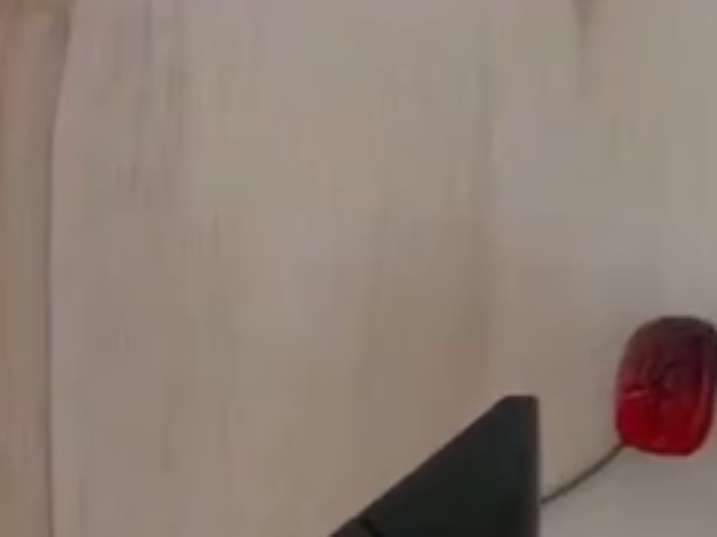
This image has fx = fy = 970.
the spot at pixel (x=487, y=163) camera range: 179 mm
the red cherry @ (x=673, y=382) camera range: 155 mm
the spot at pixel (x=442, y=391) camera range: 179 mm
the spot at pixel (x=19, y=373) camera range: 188 mm
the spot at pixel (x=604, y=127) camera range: 176 mm
